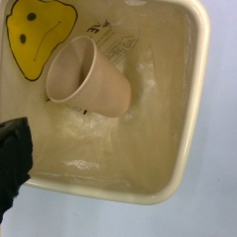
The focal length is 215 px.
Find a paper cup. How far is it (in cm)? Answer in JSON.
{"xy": [89, 79], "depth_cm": 19.7}
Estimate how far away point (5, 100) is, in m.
0.181
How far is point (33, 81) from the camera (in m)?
0.218
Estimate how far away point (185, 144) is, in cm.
15.5
